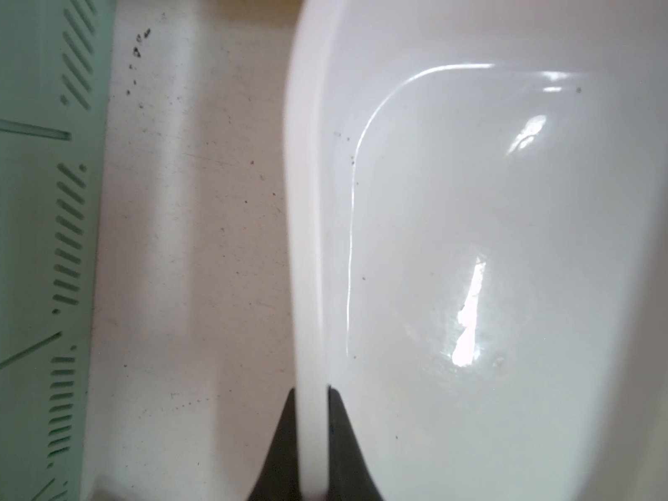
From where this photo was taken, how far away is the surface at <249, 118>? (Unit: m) 0.111 meters
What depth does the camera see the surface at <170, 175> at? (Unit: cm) 11.6 centimeters
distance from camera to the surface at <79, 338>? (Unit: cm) 12.5 centimeters
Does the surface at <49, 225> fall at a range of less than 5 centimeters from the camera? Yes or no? No
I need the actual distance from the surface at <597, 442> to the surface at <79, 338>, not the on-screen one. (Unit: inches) 9.2 inches
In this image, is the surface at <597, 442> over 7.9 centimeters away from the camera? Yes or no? Yes
